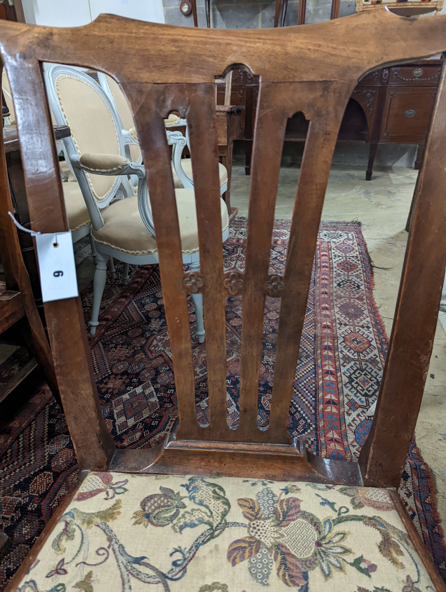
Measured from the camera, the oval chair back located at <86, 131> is 1.387 m away.
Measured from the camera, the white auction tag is 0.656 m away.
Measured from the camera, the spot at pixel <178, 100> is 0.612 m away.
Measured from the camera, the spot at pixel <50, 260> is 0.653 m away.
